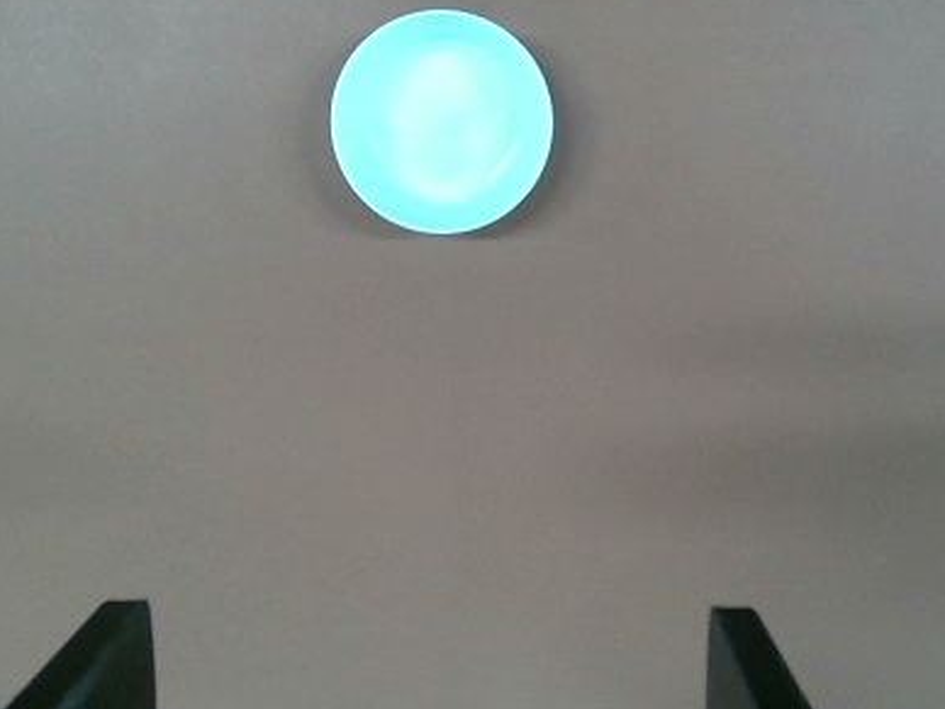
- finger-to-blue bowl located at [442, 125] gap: 41.1 cm
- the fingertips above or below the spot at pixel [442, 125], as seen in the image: below
